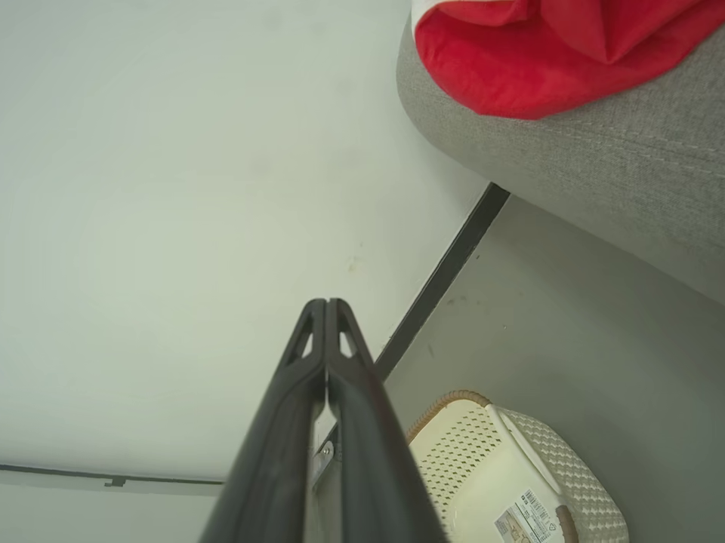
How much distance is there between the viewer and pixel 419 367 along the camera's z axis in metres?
0.757

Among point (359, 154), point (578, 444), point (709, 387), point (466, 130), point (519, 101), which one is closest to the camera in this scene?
point (519, 101)

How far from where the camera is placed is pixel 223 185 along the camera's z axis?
21.02 inches

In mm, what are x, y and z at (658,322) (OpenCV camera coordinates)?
(343, 59, 431)

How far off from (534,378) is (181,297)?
575 mm

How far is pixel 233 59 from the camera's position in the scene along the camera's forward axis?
460 mm

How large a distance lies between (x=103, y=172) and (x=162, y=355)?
1.106ft

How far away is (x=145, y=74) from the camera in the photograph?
17.40 inches

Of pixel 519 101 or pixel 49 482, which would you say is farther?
pixel 49 482

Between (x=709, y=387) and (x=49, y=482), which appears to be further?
(x=49, y=482)

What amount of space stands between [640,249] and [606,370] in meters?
0.297

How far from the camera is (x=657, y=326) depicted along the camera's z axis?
43.1cm

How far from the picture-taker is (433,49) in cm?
21.1

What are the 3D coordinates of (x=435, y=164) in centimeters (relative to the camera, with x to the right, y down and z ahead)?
(11.4, -17.0, 60.3)

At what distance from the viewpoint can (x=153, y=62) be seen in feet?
1.440

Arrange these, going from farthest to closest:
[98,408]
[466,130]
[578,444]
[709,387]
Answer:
1. [98,408]
2. [578,444]
3. [709,387]
4. [466,130]

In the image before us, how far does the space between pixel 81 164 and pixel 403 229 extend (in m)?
0.482

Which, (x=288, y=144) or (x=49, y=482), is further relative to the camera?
(x=49, y=482)

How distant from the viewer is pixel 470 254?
0.712 metres

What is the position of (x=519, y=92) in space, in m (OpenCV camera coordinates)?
(0.079, -0.090, 0.195)

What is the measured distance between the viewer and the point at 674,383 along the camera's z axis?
0.398 metres

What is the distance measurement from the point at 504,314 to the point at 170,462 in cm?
79.6

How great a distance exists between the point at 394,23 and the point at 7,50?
1.488 ft
